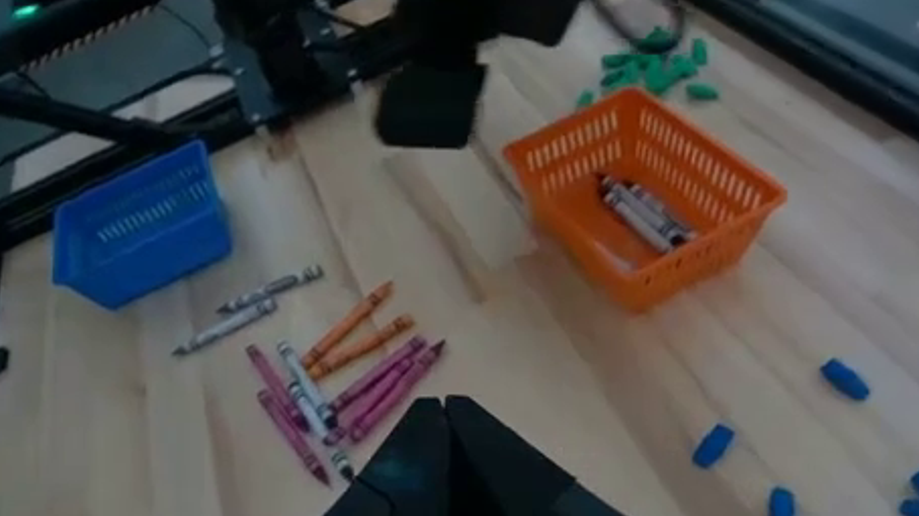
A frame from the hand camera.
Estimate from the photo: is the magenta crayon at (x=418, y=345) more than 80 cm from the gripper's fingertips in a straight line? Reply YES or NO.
NO
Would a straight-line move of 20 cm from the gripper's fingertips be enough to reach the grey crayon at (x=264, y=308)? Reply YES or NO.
NO
